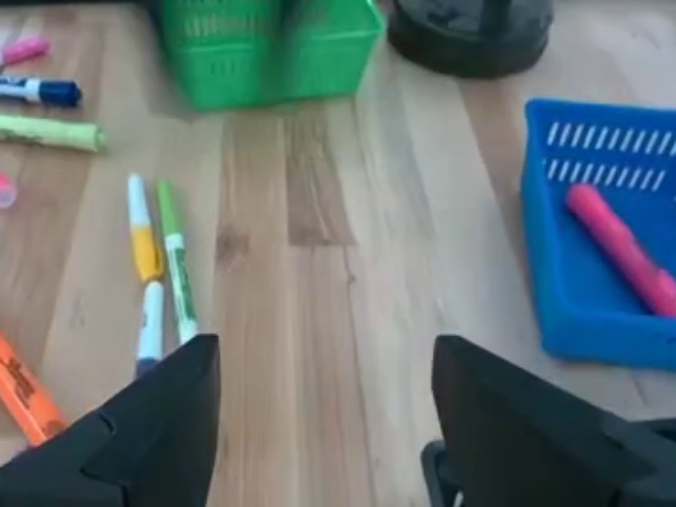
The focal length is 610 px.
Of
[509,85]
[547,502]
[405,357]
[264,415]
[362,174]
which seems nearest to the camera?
[547,502]

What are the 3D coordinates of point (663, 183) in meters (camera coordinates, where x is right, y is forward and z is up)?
(0.198, 0.399, 0.043)

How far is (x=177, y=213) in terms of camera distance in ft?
1.217

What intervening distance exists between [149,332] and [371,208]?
0.157 meters

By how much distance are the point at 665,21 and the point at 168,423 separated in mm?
596

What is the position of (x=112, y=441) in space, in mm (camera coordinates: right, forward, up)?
(-25, 64, -21)

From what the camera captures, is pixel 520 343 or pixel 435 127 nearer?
pixel 520 343

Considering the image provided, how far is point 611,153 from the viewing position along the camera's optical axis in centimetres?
38.9

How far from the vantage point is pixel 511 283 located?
35.6cm

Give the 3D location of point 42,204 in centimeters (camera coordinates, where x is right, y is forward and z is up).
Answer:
(-18.7, 36.8, 3.1)

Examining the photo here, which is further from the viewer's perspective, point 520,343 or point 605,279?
point 605,279

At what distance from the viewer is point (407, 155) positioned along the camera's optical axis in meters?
0.419

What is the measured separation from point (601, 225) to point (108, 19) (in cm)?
41.7

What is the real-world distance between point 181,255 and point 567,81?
1.063 ft

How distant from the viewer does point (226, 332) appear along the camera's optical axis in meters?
0.320

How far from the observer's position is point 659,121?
374mm

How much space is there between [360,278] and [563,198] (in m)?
0.144

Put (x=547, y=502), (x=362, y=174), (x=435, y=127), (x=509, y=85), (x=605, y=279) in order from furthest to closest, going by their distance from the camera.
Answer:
(x=509, y=85)
(x=435, y=127)
(x=362, y=174)
(x=605, y=279)
(x=547, y=502)

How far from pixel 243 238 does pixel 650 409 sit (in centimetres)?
22.8

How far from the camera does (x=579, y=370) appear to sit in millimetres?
323

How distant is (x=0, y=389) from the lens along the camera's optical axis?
275 millimetres

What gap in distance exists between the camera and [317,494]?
272mm

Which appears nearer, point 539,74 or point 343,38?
point 343,38
